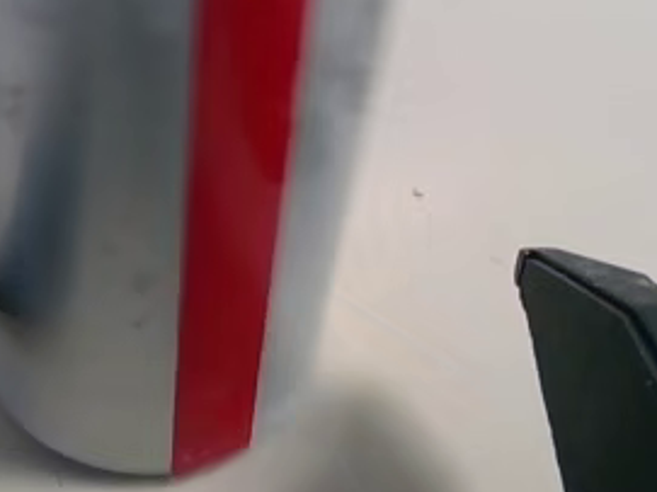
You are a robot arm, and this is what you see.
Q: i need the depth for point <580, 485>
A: Point <580, 485> sits about 11.0 cm away.
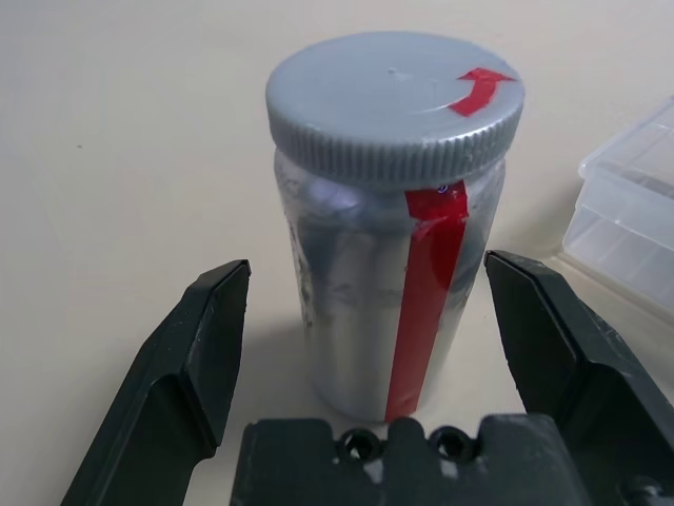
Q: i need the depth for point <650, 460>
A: Point <650, 460> sits about 6.5 cm away.
